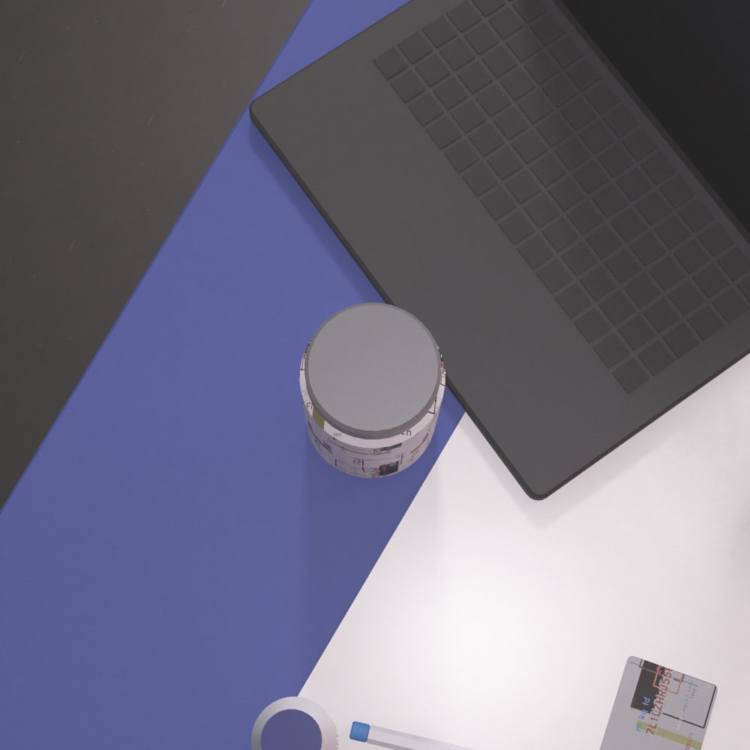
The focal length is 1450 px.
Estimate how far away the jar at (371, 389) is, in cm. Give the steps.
Actual size ≈ 7.6 cm
Edges: (303, 400), (445, 379)
Apparent size = √((445 − 303)² + (400 − 379)²) = 144 px
Depth = focal length × actual size ÷ apparent size = 1450 × 7.6 ÷ 144 = 76.5 cm
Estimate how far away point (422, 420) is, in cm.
76.5
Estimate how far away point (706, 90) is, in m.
0.83
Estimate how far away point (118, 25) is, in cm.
184.1
